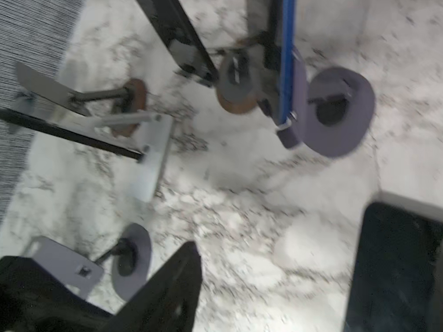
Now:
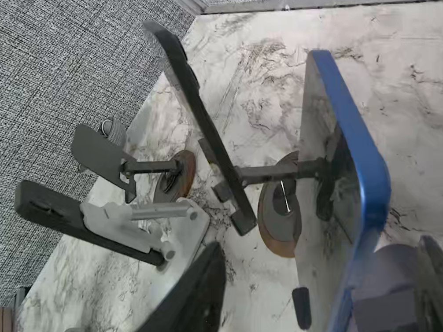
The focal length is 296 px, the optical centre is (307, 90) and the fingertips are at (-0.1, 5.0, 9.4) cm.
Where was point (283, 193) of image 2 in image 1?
[236, 67]
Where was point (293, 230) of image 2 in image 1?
[248, 90]
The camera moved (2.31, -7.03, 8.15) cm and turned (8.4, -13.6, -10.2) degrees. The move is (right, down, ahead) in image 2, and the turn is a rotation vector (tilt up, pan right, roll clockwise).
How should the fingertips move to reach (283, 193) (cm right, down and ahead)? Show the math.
In image 1: (236, 67)
Lens distortion: small, but non-square pixels can throw off triangulation
Estimated depth: about 28.4 cm
Right of the camera: about -2.3 cm
Down from the camera: about 9.2 cm
From the fingertips = (right, down, depth) - fingertips = (-2.3, 9.2, 28.4) - (-0.1, 5.0, 9.4) = (-2.2, 4.2, 19.0) cm
Between the fingers? no
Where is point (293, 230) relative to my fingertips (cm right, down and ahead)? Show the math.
In image 1: (248, 90)
Lens distortion: small, but non-square pixels can throw off triangulation
Estimated depth: about 25.8 cm
Right of the camera: about -1.2 cm
Down from the camera: about 11.4 cm
From the fingertips = (right, down, depth) - fingertips = (-1.2, 11.4, 25.8) - (-0.1, 5.0, 9.4) = (-1.1, 6.4, 16.4) cm
Between the fingers? no
